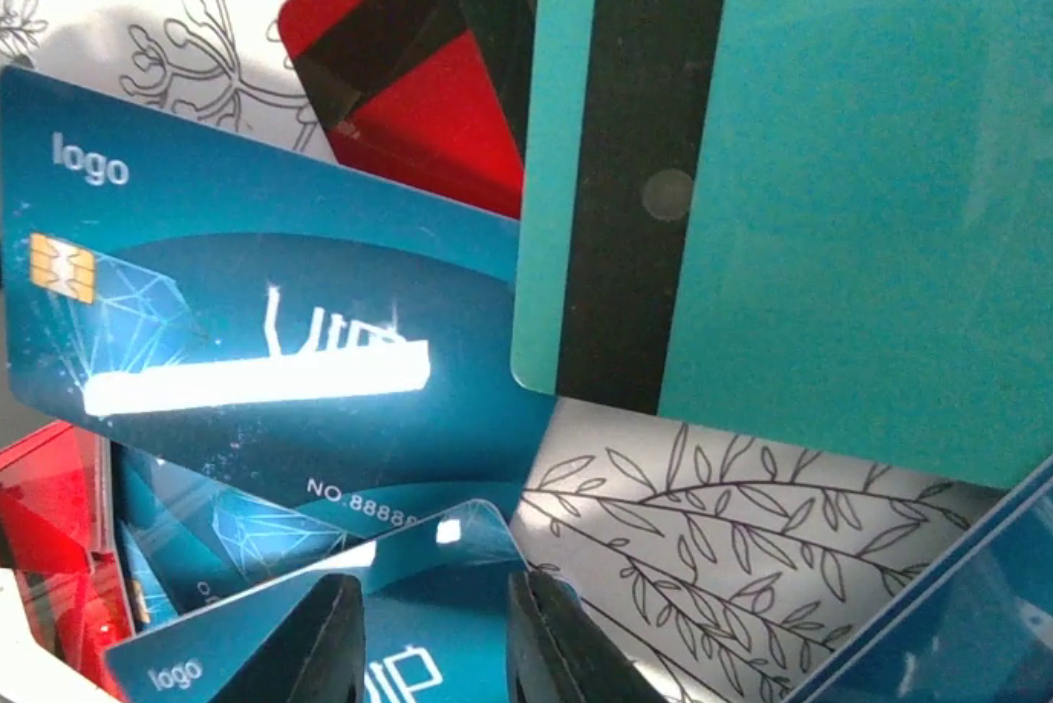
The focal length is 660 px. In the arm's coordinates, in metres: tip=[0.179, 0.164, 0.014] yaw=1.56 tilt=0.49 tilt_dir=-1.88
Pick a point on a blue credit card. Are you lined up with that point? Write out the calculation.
Blue credit card: at (435, 567)
Where the gripper would land: (456, 592)
Error right in the image ≈ -0.004 m
Error up in the image ≈ 0.003 m
Image right, in the arm's axes = (cos(yaw), sin(yaw)) = (cos(1.56), sin(1.56)) = (0.011, 1.000)
Image up, in the arm's axes = (-sin(yaw), cos(yaw)) = (-1.000, 0.011)
Move = error right × image right + error up × image up = -0.004 × (0.011, 1.000) + 0.003 × (-1.000, 0.011) = (-0.003, -0.004) m
New position = tip + move = (0.179, 0.164) + (-0.003, -0.004) = (0.176, 0.160) m
Distance to move = √((-0.003)² + (-0.004)²) = 0.005 m
Lined up (within 0.02 m)? 0.005 < 0.02, so yes
